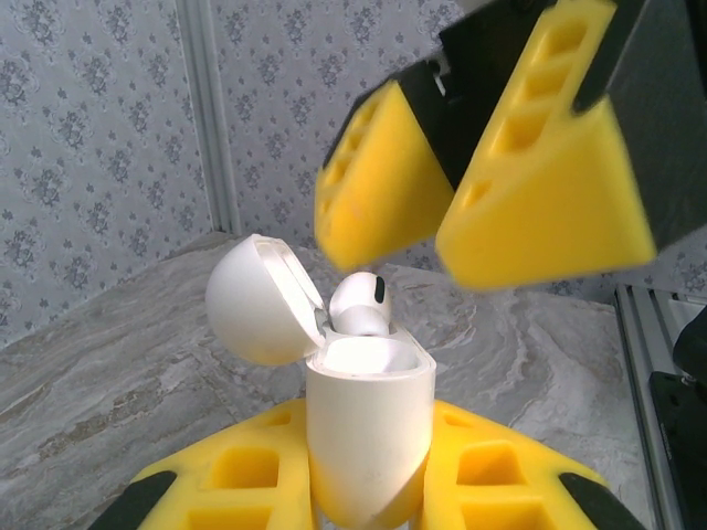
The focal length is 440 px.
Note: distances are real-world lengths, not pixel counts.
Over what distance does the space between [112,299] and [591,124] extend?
69.2 centimetres

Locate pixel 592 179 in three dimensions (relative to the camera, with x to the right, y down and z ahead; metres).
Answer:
(0.041, -0.015, 0.076)

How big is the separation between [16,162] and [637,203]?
0.674 metres

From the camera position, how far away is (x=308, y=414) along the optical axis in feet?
0.224

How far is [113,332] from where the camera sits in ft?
1.831

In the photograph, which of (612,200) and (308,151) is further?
(308,151)

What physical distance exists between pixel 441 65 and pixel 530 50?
0.071m

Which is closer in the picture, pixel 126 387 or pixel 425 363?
pixel 425 363

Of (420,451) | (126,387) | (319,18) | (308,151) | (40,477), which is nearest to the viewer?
(420,451)

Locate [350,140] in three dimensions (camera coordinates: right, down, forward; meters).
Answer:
(-0.003, -0.043, 0.150)

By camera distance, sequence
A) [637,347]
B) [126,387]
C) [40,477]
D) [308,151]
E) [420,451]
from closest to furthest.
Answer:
1. [420,451]
2. [40,477]
3. [126,387]
4. [637,347]
5. [308,151]

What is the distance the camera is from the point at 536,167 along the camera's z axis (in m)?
0.076

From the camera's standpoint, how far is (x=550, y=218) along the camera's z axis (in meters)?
0.080

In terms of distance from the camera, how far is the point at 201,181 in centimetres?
84.4

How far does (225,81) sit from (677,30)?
814mm

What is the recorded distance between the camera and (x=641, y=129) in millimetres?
76

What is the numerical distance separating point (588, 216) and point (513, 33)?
7.5 cm

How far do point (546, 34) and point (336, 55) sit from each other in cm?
66.1

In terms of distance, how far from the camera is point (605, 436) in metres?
0.410

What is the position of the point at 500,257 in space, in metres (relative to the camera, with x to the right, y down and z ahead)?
(0.028, -0.002, 0.086)

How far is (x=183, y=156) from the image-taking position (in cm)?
79.1

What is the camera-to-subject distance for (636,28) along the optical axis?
74 millimetres
